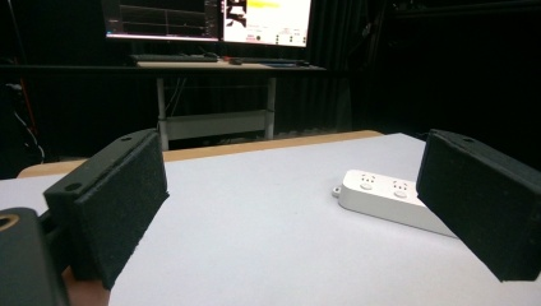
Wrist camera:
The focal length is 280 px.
Locate a power strip with one point. Format: JSON
=> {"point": [384, 196]}
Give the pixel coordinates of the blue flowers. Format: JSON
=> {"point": null}
How much distance lies between the point at x=180, y=14 and the point at x=351, y=36, point to point? [m] Roughly is fine. Format: JSON
=> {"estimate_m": 1.5}
Are the camera and the point at x=314, y=254 separated by more than 0.5m? Format: JSON
=> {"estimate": false}
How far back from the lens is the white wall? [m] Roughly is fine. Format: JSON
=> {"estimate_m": null}
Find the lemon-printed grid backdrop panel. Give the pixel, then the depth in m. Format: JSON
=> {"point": null, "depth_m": null}
